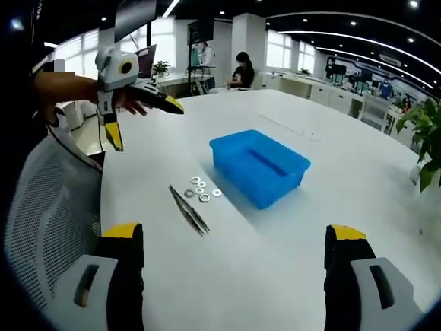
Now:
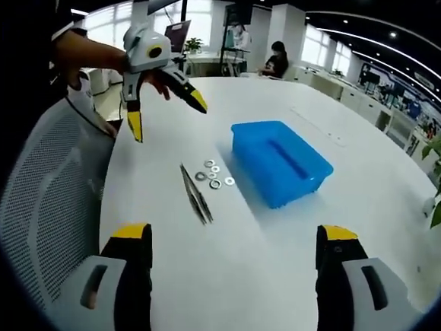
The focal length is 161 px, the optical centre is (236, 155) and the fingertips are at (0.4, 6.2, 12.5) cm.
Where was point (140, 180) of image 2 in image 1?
[132, 204]
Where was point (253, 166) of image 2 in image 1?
[236, 174]
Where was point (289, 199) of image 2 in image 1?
[275, 198]
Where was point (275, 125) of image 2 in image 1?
[250, 134]
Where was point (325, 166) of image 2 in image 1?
[302, 162]
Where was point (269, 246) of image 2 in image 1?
[265, 243]
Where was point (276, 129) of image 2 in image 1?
[252, 138]
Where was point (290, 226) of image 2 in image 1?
[280, 222]
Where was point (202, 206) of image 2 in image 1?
[196, 219]
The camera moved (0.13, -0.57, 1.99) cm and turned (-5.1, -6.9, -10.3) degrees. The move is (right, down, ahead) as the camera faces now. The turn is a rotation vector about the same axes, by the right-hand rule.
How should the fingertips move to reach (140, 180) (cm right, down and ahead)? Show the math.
Match in image 1: (132, 204)
Lens distortion: too large to triangulate
Depth ≈ 23.1 cm
Right of the camera ≈ -16.0 cm
Down from the camera ≈ 4.3 cm
From the fingertips = (right, down, depth) − fingertips = (-16.0, 4.3, 23.1) − (0.4, 6.2, 12.5) = (-16.4, -1.9, 10.6) cm
Between the fingers? no
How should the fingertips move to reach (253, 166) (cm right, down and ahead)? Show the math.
Match in image 1: (236, 174)
Lens distortion: small
Corrected for the turn = (236, 174) rotated by (5.1, 6.9, 10.3) degrees = (253, 161)
Disparity in y = 161 − 166 = -5 px, too small to triangulate
Depth ≈ 25.1 cm
Right of the camera = (x − centre x) × depth / focal length = (253 − 236) × 25.1 / 161 = 2.7 cm
Down from the camera = (y − centre y) × depth / focal length = (166 − 155) × 25.1 / 161 = 1.7 cm
From the fingertips = (right, down, depth) − fingertips = (2.7, 1.7, 25.1) − (0.4, 6.2, 12.5) = (2.3, -4.5, 12.6) cm
Between the fingers? no
